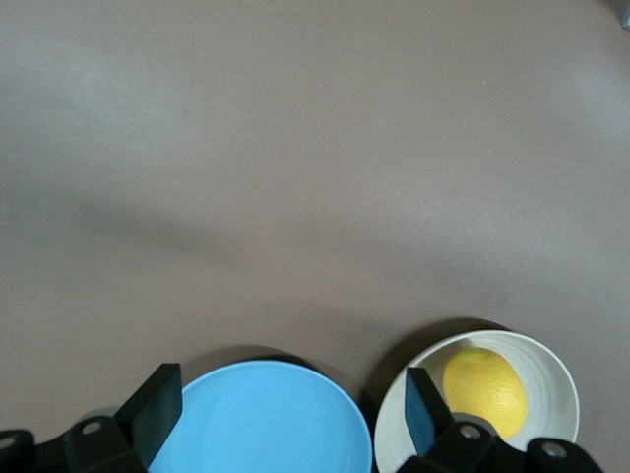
(1) camera to the lemon seen at x=482, y=389 distance pls
Solution: The lemon seen at x=482, y=389 sits about 30.1 centimeters away.
(2) the depth at the beige plate seen at x=551, y=379?
Solution: About 35.4 centimeters.
(3) Along the viewing direction, how far away is the spot at pixel x=281, y=319?
Solution: 33.8 centimeters, roughly.
(4) Please tell me the depth of the spot at pixel x=417, y=55 as seen from the camera.
Solution: Around 31.4 centimeters.
